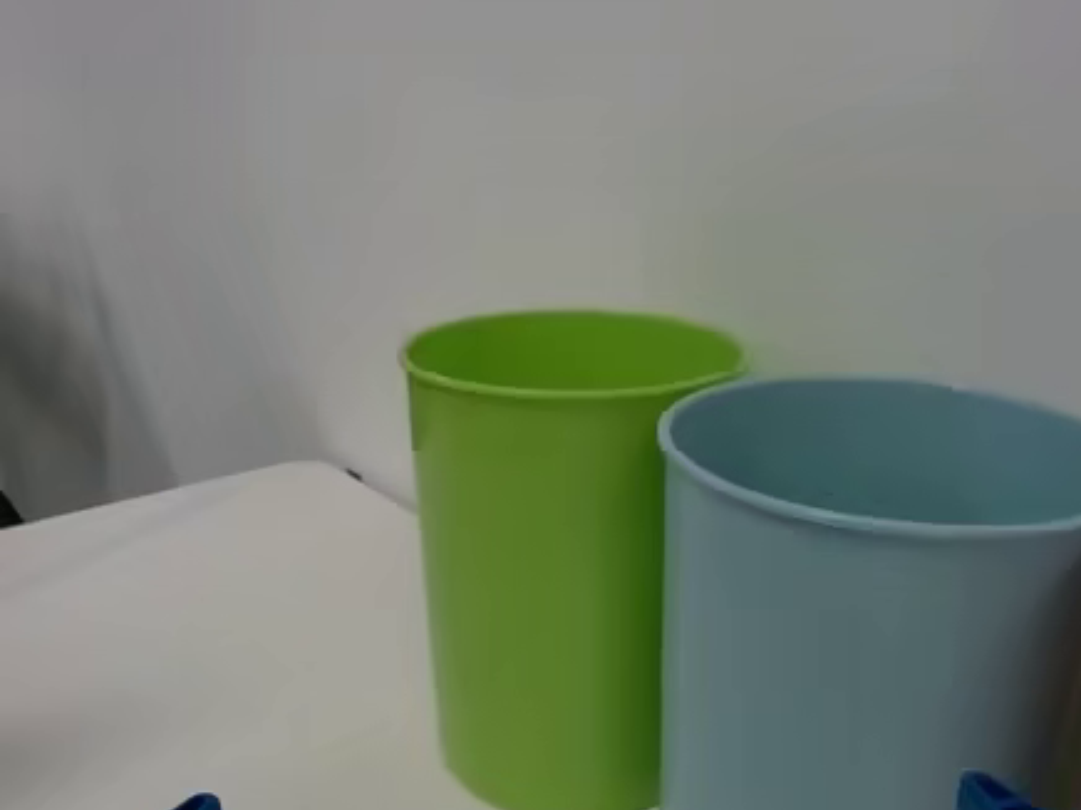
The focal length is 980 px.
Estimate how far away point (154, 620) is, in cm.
66.7
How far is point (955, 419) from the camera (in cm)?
40.4
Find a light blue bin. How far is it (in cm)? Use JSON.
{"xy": [841, 610], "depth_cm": 28.8}
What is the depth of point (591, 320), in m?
0.537
